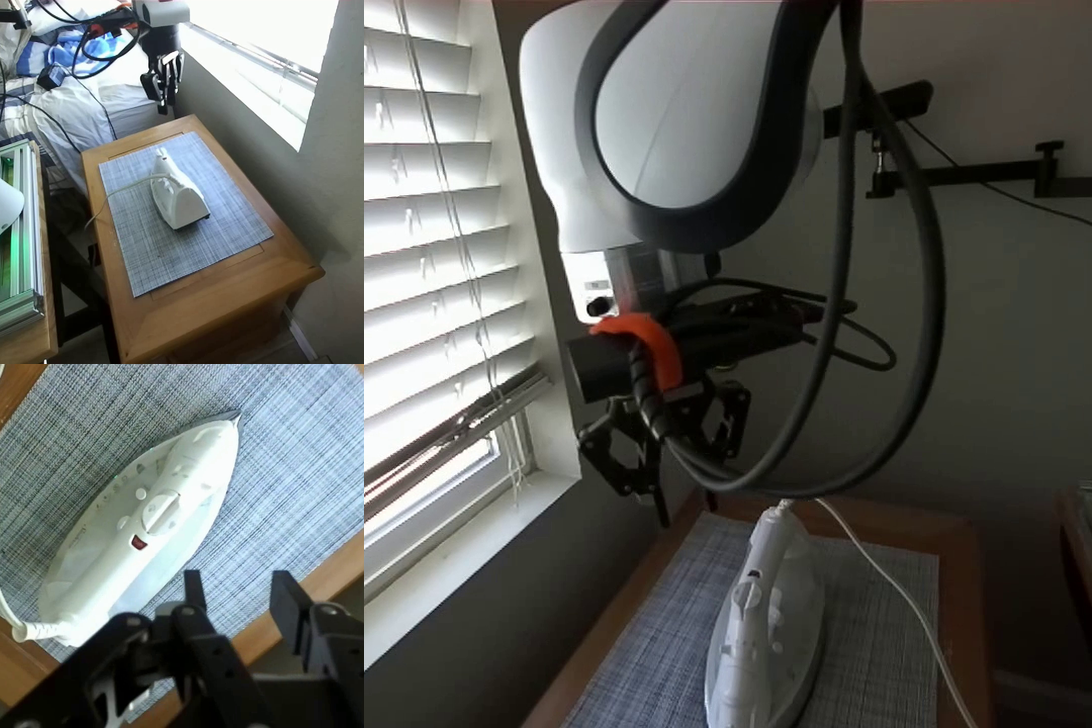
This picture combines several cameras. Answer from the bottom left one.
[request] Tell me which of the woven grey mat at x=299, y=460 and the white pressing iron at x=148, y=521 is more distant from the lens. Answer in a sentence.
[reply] When the woven grey mat at x=299, y=460 and the white pressing iron at x=148, y=521 are compared by camera distance, the farther is the woven grey mat.
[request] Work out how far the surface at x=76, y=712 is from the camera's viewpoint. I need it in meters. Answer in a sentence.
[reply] From the viewpoint of this photo, the surface at x=76, y=712 is 0.083 meters away.
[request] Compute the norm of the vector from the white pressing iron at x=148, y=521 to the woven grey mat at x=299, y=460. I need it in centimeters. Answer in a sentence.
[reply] A string stretched from the white pressing iron at x=148, y=521 to the woven grey mat at x=299, y=460 would measure 18.5 centimeters.
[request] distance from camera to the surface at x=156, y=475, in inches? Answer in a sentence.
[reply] The distance from the camera to the surface at x=156, y=475 is 12.5 inches.
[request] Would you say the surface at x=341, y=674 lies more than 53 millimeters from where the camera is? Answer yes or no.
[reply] Yes
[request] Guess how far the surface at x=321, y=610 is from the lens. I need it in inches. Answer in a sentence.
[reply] From the viewpoint of this photo, the surface at x=321, y=610 is 5.1 inches away.
